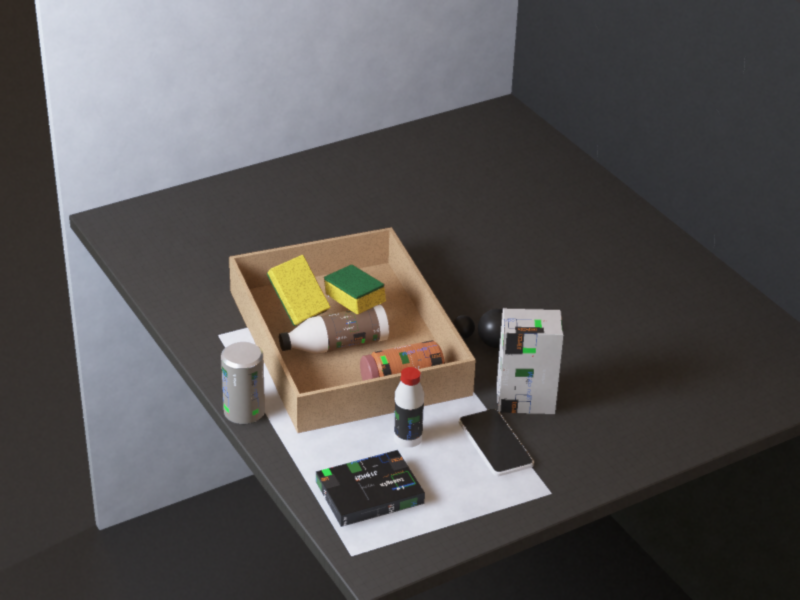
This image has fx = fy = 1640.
The camera sees the box at (529, 361) at a depth of 2.59 m.
The camera sees the can at (243, 382) at a depth of 2.55 m.
The camera sees the ball at (464, 326) at a depth of 2.78 m.
The camera sees the bottle at (337, 331) at a depth of 2.72 m.
The camera sees the point at (321, 324) at a depth of 2.72 m.
The camera sees the point at (382, 255) at a depth of 2.96 m.
Between the point at (404, 363) and the point at (224, 447), the nearer to the camera turns out to be the point at (404, 363).
In this image, the point at (336, 130) is behind the point at (552, 370) by roughly 0.71 m.
